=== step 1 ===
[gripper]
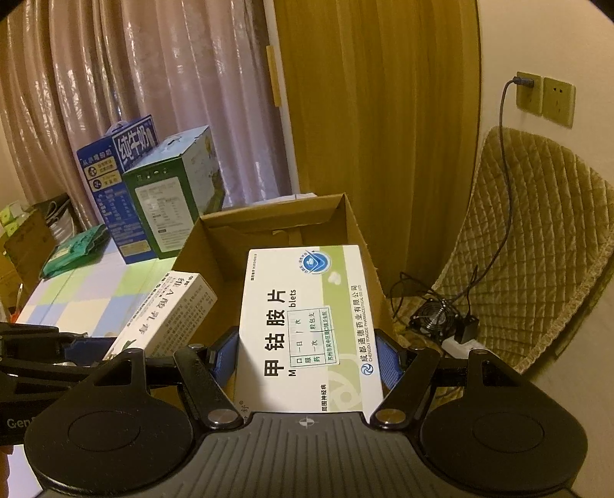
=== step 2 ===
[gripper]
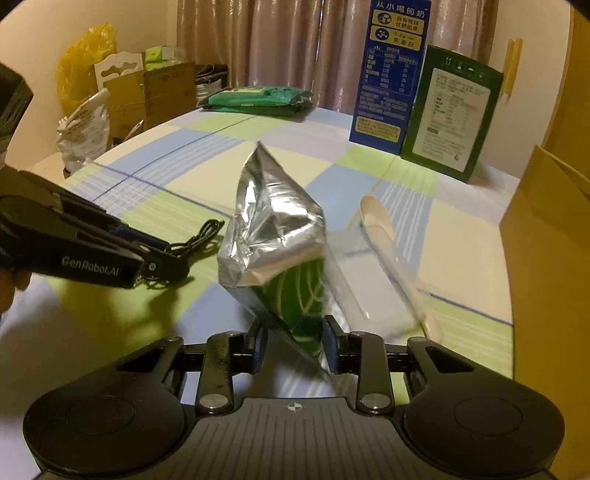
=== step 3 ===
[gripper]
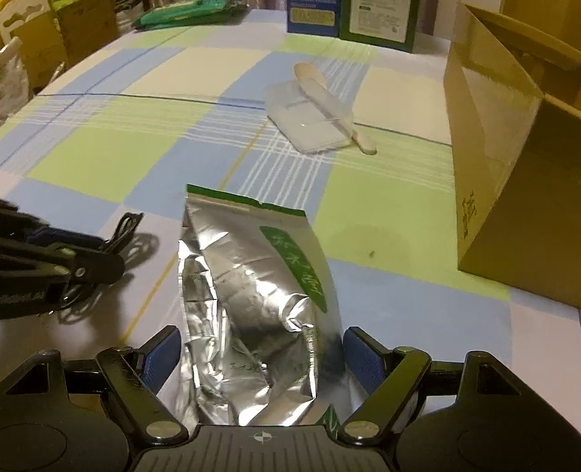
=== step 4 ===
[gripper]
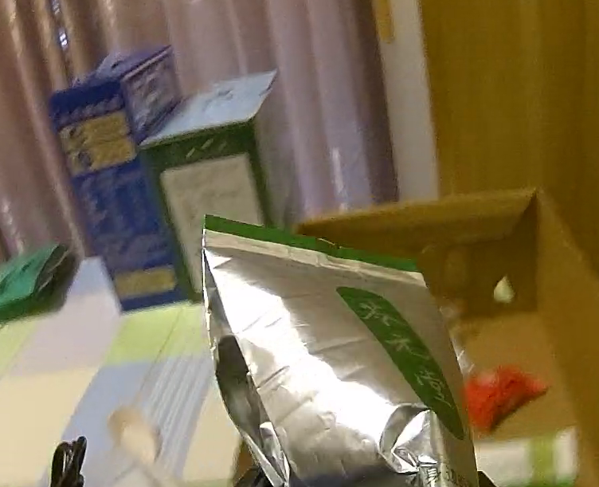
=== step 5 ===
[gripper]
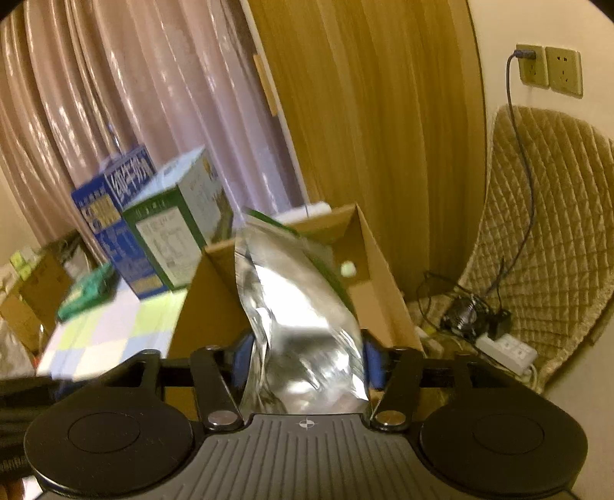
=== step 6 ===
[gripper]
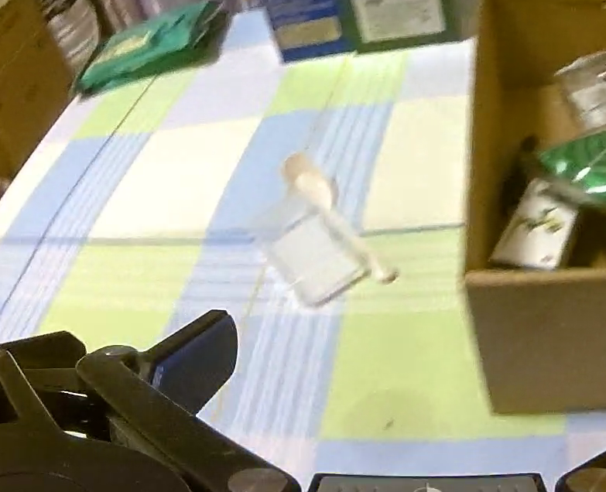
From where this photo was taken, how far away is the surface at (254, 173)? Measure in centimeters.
Somewhere near 55.3 cm.
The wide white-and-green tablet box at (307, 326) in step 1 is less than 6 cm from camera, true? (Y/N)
N
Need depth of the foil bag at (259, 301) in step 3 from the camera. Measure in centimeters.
Depth: 11.2 cm.
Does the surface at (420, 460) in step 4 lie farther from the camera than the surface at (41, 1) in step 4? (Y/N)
N
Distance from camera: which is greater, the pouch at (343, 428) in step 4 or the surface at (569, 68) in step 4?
The more distant is the surface at (569, 68) in step 4.
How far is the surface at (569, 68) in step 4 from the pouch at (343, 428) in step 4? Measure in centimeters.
Close to 74.9 cm.
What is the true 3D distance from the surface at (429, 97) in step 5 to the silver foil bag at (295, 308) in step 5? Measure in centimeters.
I get 64.6 cm.
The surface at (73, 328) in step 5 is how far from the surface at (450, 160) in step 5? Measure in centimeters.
That's roughly 105.6 cm.
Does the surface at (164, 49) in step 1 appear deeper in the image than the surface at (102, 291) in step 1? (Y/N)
Y
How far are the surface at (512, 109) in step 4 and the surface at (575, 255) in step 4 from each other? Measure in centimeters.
Approximately 42.1 cm.
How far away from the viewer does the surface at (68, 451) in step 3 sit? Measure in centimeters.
Looks like 4.0 cm.
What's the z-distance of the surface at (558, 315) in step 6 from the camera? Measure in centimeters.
Depth: 23.1 cm.
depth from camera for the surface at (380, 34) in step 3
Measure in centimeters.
Somewhere near 47.1 cm.
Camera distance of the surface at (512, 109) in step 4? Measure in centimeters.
Close to 74.8 cm.
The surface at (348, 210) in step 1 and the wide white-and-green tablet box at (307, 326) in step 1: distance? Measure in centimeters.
roughly 26.2 cm
